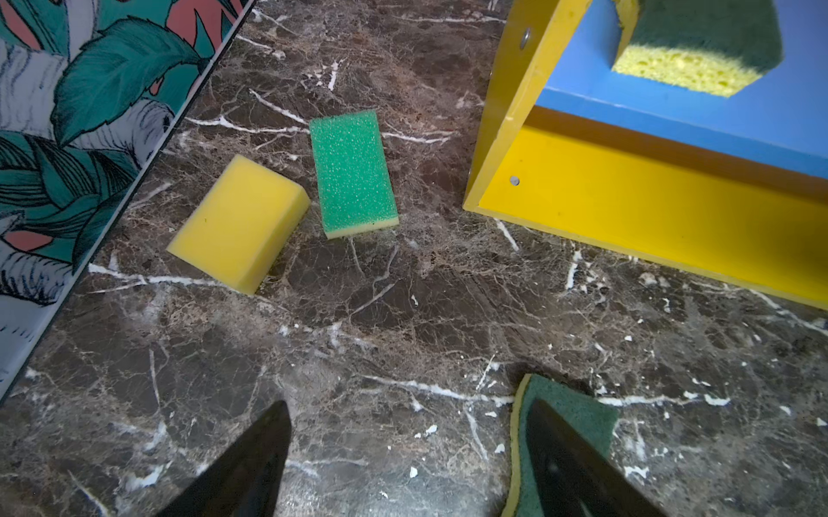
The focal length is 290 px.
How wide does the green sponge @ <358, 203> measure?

Roughly 2.6 inches.

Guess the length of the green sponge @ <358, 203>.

Roughly 4.6 inches.

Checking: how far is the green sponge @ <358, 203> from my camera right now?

Roughly 10.5 inches.

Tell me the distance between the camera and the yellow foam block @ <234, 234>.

Roughly 9.6 inches.

